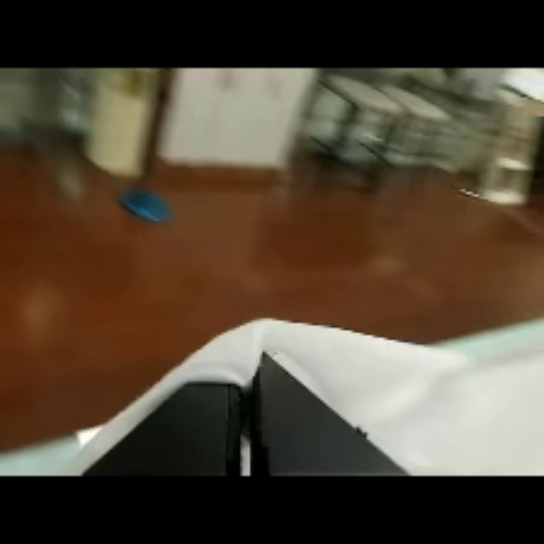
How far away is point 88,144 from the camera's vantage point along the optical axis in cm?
188.5

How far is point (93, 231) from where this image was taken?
1.560 m

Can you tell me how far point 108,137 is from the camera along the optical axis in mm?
1846

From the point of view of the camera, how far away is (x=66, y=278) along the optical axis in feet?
4.495

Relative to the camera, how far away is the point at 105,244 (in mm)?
1537

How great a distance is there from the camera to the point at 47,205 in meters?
1.585

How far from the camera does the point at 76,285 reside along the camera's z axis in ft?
4.465

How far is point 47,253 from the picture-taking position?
1417 mm
